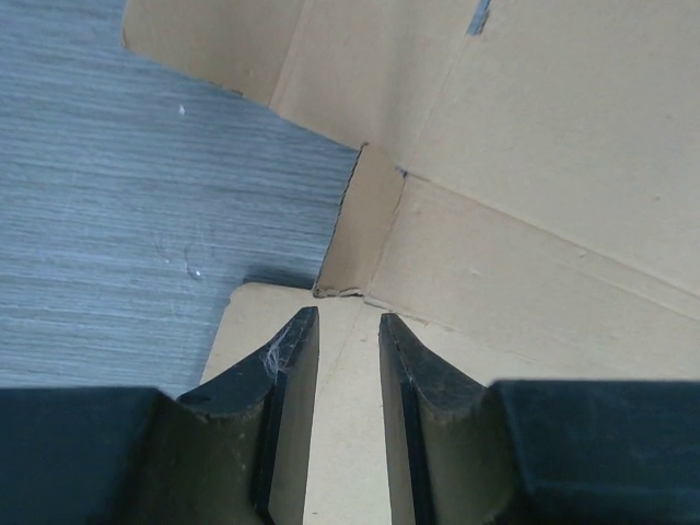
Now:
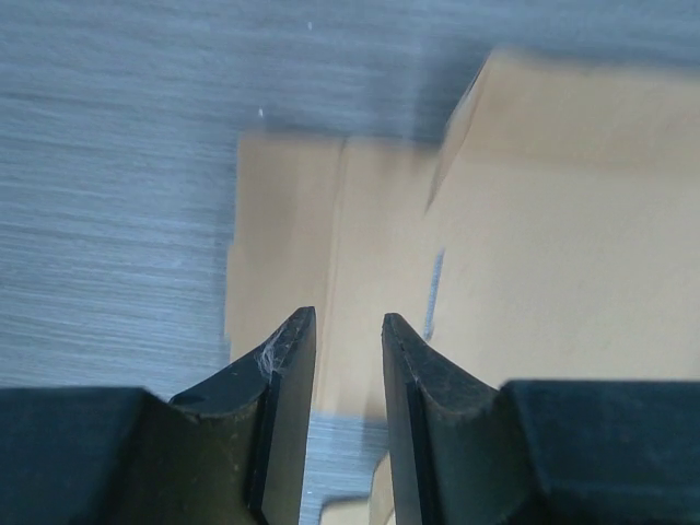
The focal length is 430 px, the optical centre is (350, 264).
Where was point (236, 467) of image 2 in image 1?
on the gripper
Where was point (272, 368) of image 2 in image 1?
on the gripper
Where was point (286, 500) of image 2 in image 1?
on the gripper
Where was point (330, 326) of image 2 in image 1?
hidden
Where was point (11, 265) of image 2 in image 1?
out of view
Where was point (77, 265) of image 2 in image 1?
out of view
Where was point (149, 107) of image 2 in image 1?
[22, 99]
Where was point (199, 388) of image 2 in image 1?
on the gripper
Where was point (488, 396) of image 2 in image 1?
on the gripper
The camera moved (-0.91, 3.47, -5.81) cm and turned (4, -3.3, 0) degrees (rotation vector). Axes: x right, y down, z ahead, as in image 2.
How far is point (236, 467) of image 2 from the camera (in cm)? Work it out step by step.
In image 1: it moves with the camera, so can't triangulate
Estimated depth ≈ 5.8 cm
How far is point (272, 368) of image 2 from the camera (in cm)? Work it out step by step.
In image 1: it moves with the camera, so can't triangulate
Estimated depth ≈ 9.2 cm
